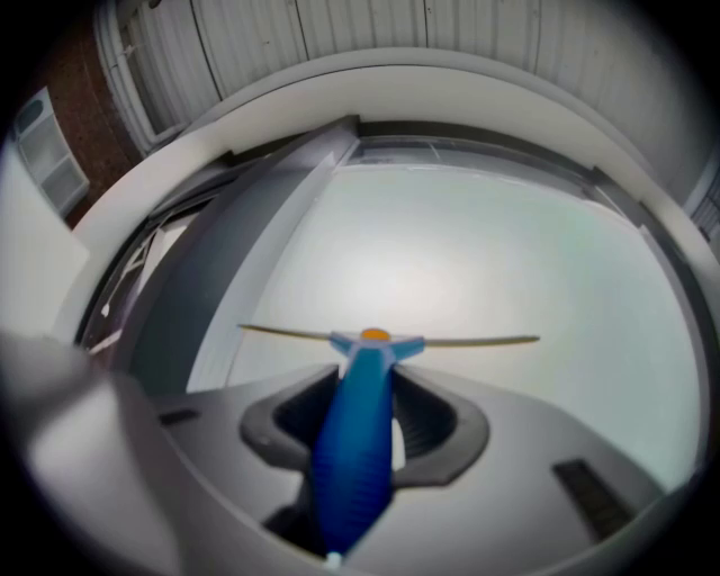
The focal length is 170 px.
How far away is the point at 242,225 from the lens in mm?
191

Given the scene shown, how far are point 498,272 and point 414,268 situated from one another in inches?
4.93

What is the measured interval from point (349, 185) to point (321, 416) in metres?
0.45

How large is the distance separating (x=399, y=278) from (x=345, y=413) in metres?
0.17

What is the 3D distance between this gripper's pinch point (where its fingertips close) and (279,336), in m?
0.13

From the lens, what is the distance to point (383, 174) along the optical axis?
1.334 ft

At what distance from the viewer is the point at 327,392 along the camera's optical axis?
84 millimetres

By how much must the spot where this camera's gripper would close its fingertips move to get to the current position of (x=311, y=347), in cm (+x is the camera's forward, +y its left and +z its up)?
(7.4, 5.2, -1.9)

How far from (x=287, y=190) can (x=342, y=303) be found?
23.7cm

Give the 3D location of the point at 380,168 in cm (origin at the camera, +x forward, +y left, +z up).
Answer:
(43.1, -5.1, 33.5)

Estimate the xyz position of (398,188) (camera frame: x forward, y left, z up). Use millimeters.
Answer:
(355, -82, 221)

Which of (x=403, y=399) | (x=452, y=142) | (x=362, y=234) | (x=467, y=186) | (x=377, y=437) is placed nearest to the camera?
(x=377, y=437)

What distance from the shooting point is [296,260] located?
10.26 inches

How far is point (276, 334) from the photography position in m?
0.19

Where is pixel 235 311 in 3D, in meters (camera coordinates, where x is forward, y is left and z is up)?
(0.189, 0.167, -0.035)

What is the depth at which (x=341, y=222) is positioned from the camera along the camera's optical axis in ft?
0.99

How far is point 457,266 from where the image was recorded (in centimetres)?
21.8

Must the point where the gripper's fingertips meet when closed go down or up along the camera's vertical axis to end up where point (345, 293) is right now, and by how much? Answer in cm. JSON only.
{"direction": "up", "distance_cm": 4.1}

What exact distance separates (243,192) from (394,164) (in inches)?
16.28

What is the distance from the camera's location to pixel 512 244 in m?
0.23

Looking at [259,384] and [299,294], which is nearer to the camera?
[259,384]

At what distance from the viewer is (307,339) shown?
186 mm

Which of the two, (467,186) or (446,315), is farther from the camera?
(467,186)

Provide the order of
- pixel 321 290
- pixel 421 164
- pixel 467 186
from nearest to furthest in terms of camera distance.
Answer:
pixel 321 290 < pixel 467 186 < pixel 421 164

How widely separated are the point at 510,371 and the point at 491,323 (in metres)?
0.06

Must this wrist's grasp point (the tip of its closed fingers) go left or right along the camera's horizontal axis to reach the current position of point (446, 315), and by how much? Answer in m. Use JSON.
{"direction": "right", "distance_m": 0.103}

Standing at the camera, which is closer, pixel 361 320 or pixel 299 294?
pixel 361 320
